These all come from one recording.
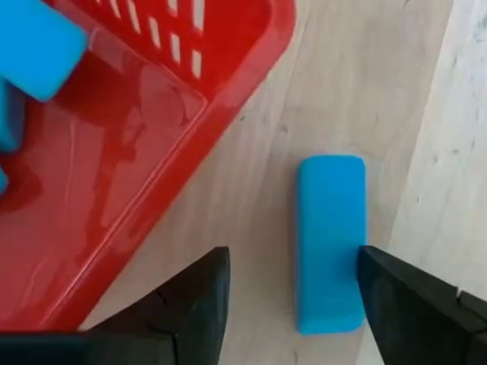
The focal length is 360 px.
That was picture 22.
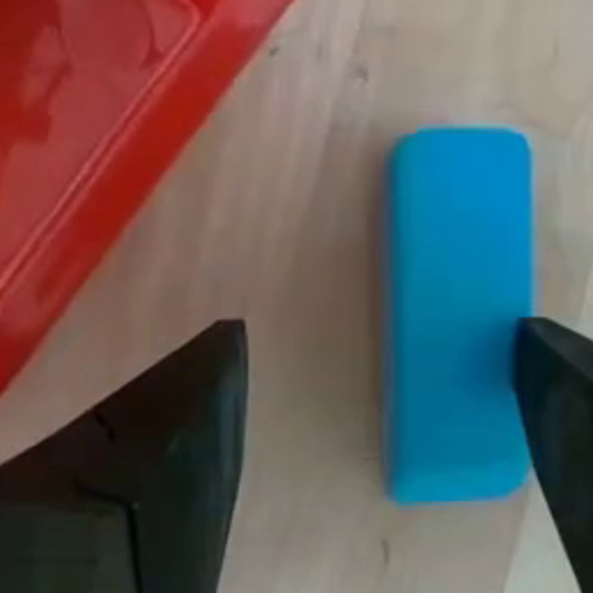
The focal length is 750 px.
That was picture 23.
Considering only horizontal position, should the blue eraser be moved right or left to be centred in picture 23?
left

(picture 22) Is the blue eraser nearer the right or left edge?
right

